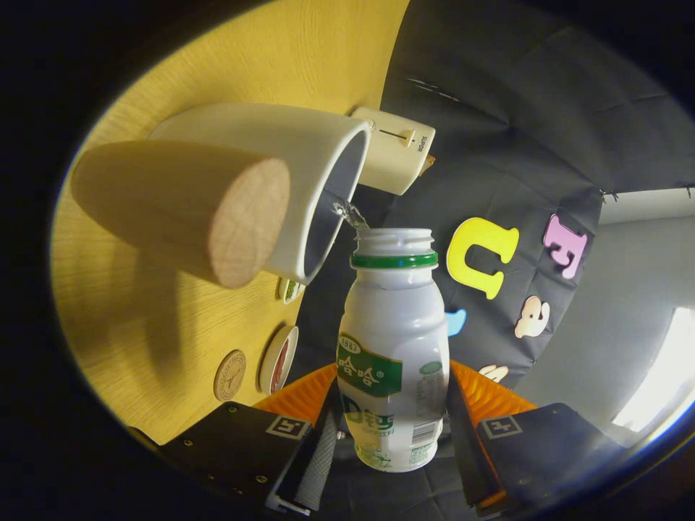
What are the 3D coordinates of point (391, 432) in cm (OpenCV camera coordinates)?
(1.6, 10.0, 8.8)

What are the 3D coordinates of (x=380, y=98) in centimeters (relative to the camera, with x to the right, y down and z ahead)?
(6.4, -57.6, 56.7)

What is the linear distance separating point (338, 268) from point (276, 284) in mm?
415

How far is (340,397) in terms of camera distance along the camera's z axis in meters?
0.11

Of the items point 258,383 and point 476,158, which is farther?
point 476,158

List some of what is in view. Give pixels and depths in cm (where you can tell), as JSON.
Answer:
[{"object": "thin clear stream", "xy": [350, 215]}, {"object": "small white bottle", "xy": [394, 347], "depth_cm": 8.6}, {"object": "white toaster-like appliance", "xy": [394, 151], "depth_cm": 36.9}, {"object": "round wooden coaster", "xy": [229, 375], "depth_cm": 25.4}, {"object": "thick wooden handle", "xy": [184, 210]}, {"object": "white cup", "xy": [277, 145], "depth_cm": 6.9}]

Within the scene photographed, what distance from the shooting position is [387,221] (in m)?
0.80

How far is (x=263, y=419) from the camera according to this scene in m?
0.07

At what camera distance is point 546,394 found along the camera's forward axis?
0.81m

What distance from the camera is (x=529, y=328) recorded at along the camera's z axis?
803mm

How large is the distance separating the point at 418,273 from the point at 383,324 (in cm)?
2.7

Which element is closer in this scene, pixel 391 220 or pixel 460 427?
pixel 460 427

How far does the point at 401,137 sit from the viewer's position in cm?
36.3

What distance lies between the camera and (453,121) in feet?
2.35

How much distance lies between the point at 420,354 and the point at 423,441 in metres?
0.08

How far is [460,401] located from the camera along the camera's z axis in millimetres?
82

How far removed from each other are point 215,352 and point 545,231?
1.14 m

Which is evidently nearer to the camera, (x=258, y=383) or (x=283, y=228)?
(x=283, y=228)
